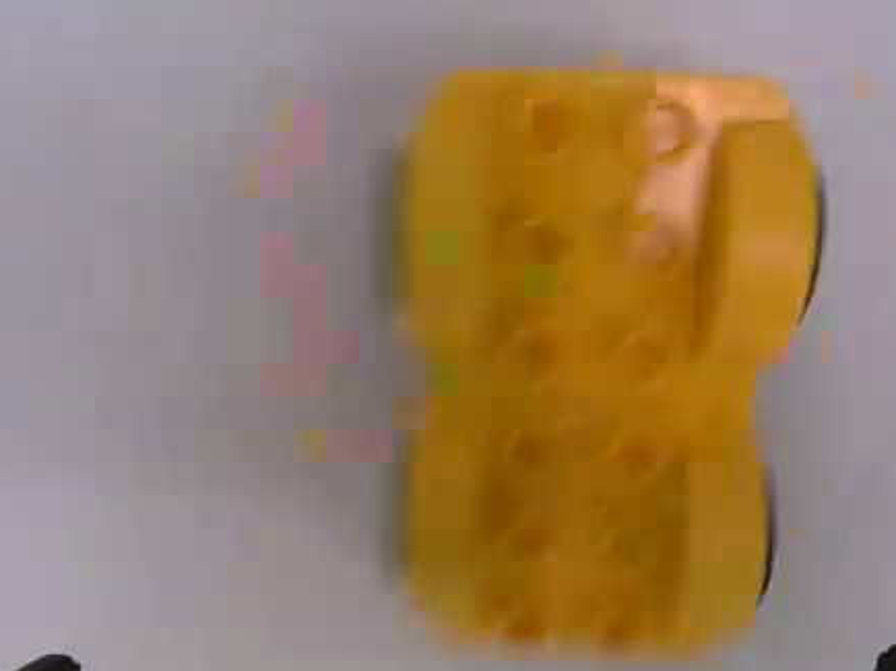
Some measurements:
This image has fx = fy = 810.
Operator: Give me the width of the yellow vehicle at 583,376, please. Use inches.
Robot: Probably around 2 inches.
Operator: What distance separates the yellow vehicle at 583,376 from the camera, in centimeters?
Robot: Looks like 12 centimeters.
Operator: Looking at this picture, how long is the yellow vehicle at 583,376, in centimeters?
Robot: 9 centimeters or so.
